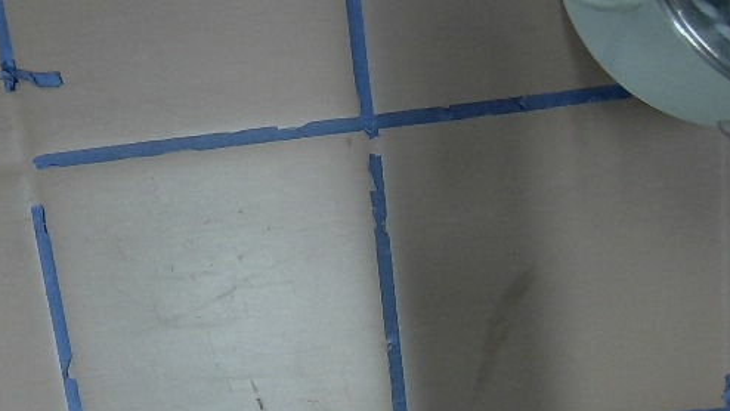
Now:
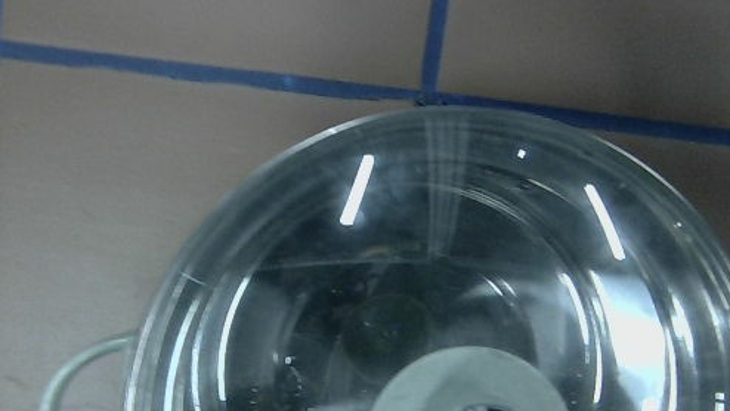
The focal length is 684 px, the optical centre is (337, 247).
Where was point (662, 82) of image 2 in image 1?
out of view
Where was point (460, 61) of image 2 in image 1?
out of view
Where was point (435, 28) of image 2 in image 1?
out of view
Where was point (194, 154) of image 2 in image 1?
out of view
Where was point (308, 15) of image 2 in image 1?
out of view
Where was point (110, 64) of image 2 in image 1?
out of view
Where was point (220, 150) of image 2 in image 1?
out of view
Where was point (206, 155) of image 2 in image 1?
out of view
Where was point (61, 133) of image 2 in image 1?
out of view
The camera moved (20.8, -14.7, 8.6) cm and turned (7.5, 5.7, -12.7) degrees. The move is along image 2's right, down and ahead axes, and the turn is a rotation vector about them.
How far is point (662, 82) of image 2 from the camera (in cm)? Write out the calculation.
In image 1: out of view, so can't triangulate
Estimated depth ≈ 39.1 cm
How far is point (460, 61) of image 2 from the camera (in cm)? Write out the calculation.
In image 1: out of view, so can't triangulate
Estimated depth ≈ 38.6 cm
